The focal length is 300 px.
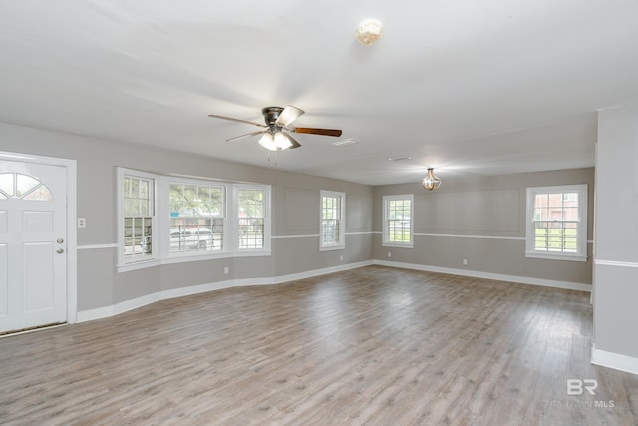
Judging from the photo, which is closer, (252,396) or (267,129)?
(252,396)

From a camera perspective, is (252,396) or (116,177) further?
(116,177)

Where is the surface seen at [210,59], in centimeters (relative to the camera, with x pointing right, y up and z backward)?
(-73, 103, -204)

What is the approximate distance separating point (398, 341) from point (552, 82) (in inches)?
112

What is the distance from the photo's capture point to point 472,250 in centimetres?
733

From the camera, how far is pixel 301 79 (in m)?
2.31

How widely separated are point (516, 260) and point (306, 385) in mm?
6111

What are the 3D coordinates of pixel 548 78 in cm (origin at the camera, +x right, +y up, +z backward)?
(172, 101, -227)

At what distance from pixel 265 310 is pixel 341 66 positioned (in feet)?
11.7

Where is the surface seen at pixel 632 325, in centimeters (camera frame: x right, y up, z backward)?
(287, -103, -278)

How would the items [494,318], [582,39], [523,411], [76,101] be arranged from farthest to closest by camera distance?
1. [494,318]
2. [76,101]
3. [523,411]
4. [582,39]

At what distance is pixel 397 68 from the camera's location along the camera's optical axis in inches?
83.7

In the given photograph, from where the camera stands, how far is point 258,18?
1627 mm

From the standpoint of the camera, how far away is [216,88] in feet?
8.12

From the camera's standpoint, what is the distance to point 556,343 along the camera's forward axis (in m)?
3.41

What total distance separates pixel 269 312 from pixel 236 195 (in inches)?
104

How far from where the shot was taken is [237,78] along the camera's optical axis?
7.54 ft

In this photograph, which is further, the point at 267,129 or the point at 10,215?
the point at 10,215

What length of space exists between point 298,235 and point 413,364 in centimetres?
437

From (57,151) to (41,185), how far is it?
46 centimetres

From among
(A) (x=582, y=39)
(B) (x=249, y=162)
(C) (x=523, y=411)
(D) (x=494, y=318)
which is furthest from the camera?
(B) (x=249, y=162)

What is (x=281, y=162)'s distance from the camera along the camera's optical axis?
5.63 metres

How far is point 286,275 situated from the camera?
6652 millimetres
